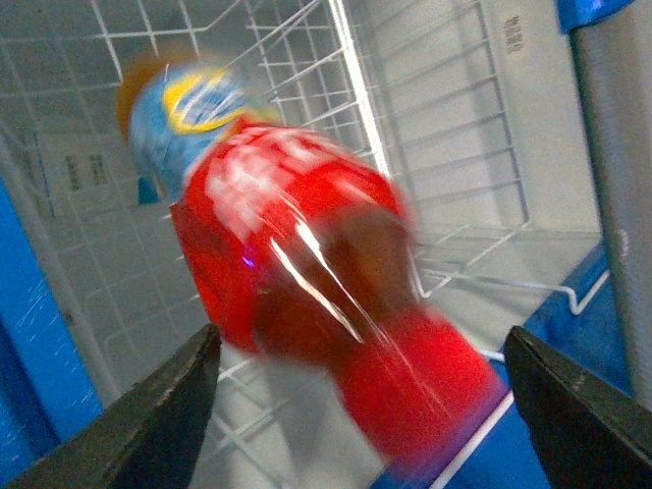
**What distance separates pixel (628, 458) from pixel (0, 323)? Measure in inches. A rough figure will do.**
6 in

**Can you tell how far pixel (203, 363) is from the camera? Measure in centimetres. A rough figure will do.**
9 cm

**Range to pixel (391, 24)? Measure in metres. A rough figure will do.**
0.45 m

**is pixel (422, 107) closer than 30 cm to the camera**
no

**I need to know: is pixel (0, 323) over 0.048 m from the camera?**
yes

